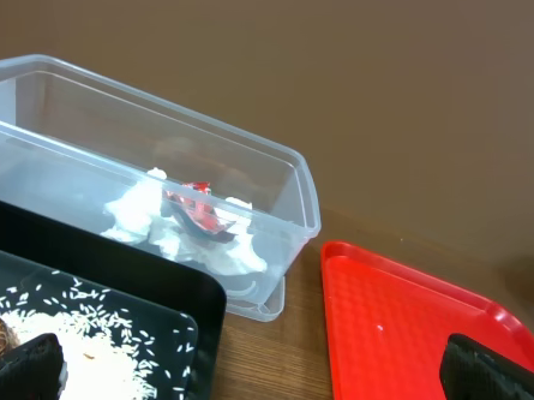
**Fingertips to the black tray at pixel 113,269, what's the distance?
[A] 16 inches [B] 6 inches [C] 10 inches**
C

